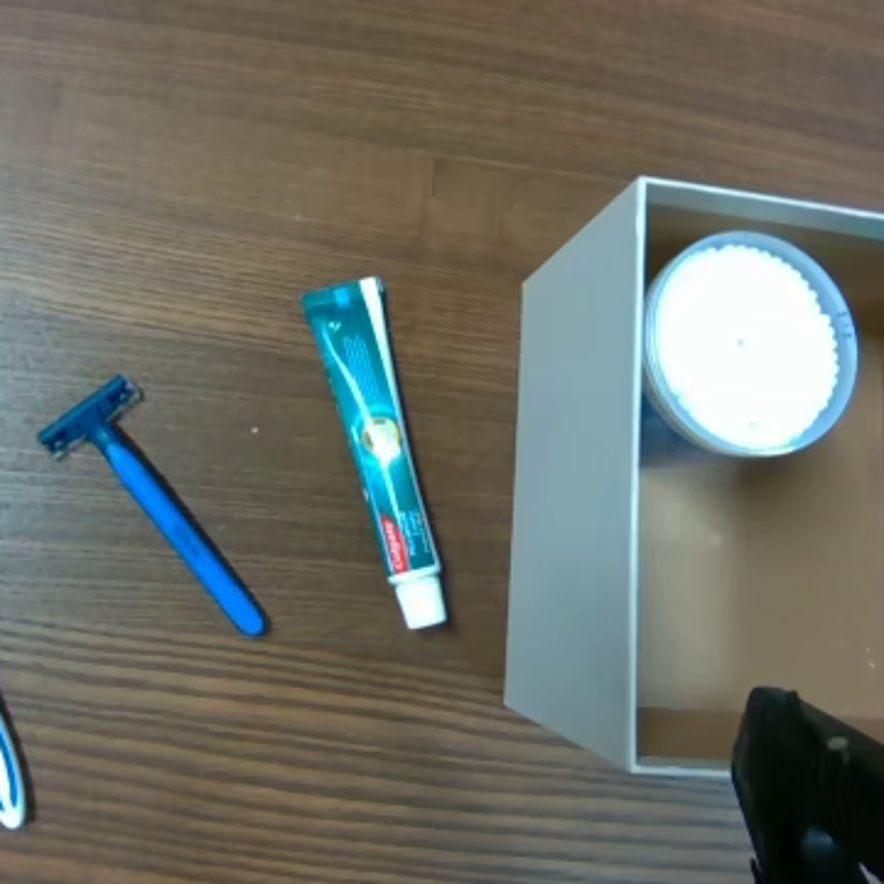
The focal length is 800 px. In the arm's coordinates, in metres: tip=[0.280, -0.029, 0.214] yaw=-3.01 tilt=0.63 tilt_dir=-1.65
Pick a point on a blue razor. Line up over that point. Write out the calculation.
Blue razor: at (87, 426)
Where the gripper would land: (266, 618)
Offset right in the picture ≈ -0.071 m
Offset up in the picture ≈ 0.072 m
Picture right, in the arm's axes = (cos(yaw), sin(yaw)) = (cos(-3.01), sin(-3.01)) = (-0.991, -0.131)
Picture up, in the arm's axes = (-sin(yaw), cos(yaw)) = (0.131, -0.991)
Move = offset right · picture right + offset up · picture up = -0.071 · (-0.991, -0.131) + 0.072 · (0.131, -0.991) = (0.080, -0.062) m
Goal = tip + move = (0.280, -0.029) + (0.080, -0.062) = (0.360, -0.091) m
Distance to move = √(0.080² + (-0.062)²) = 0.101 m
Lined up to begin with (within 0.02 m)? 0.101 ≥ 0.02, so no
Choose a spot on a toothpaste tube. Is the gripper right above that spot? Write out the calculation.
Toothpaste tube: at (342, 308)
Where the gripper would land: (266, 618)
Offset right in the picture ≈ 0.028 m
Offset up in the picture ≈ 0.125 m
Picture right, in the arm's axes = (cos(yaw), sin(yaw)) = (cos(-3.01), sin(-3.01)) = (-0.991, -0.131)
Picture up, in the arm's axes = (-sin(yaw), cos(yaw)) = (0.131, -0.991)
Move = offset right · picture right + offset up · picture up = 0.028 · (-0.991, -0.131) + 0.125 · (0.131, -0.991) = (-0.011, -0.128) m
Goal = tip + move = (0.280, -0.029) + (-0.011, -0.128) = (0.269, -0.157) m
Distance to move = √((-0.011)² + (-0.128)²) = 0.128 m
Lined up (within 0.02 m)? 0.128 ≥ 0.02, so no
